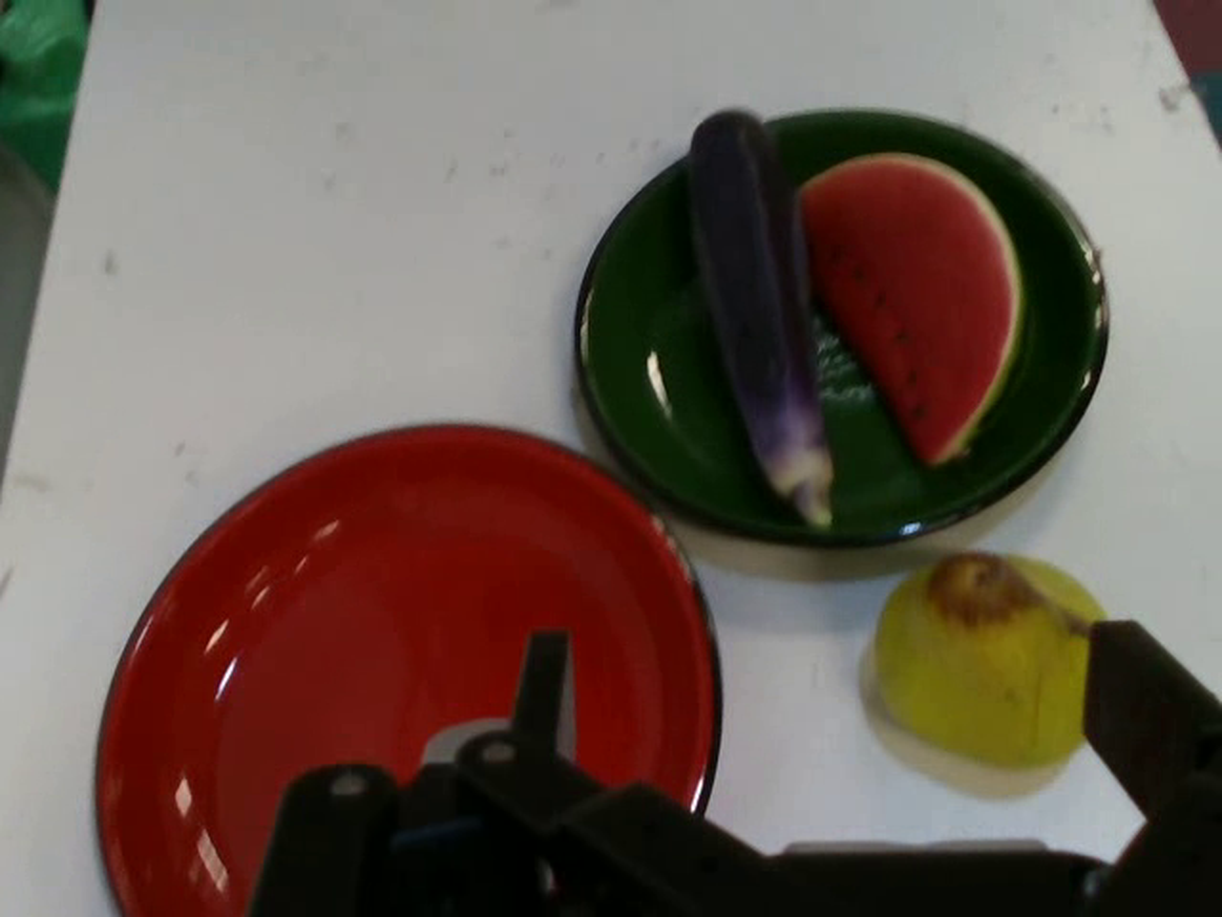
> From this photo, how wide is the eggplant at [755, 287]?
42 mm
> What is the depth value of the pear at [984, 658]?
371 mm
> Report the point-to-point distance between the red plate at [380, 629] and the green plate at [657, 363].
171 mm
